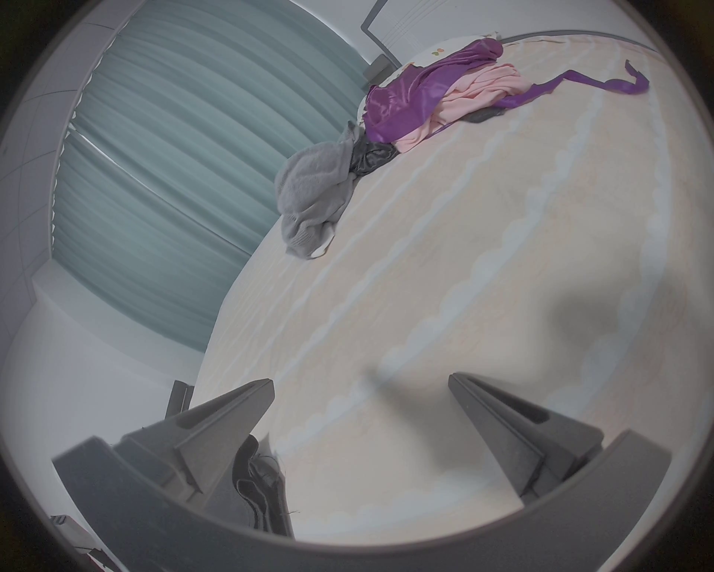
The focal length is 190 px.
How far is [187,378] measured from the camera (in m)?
1.638

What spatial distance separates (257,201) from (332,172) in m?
1.267

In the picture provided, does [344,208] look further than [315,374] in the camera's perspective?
Yes

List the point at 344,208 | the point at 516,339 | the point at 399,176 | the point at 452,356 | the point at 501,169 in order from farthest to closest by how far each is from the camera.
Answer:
the point at 344,208
the point at 399,176
the point at 501,169
the point at 452,356
the point at 516,339

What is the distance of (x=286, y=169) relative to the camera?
31.7 cm

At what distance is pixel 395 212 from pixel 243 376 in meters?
0.342

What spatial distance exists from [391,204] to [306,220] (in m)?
0.127

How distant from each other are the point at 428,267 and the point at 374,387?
8.9 centimetres

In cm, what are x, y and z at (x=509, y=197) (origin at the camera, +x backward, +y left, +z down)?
(-10.5, -10.7, -6.2)

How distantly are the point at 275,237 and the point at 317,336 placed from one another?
25.50 inches

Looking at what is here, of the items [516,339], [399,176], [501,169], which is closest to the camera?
[516,339]

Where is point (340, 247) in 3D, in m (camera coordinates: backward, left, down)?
(-0.247, 0.021, -0.051)

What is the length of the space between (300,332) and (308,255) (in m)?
0.122

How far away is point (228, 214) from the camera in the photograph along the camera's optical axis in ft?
4.130

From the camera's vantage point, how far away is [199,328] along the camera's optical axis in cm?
181.5

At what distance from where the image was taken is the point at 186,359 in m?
1.759

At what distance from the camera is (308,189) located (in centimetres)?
28.5

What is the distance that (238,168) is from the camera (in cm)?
109.3

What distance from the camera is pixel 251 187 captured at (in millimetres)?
1202

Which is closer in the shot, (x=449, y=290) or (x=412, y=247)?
(x=449, y=290)

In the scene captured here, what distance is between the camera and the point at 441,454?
0.069 metres

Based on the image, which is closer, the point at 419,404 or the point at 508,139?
the point at 419,404

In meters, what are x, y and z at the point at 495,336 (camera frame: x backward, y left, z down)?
(-0.080, -0.069, 0.024)
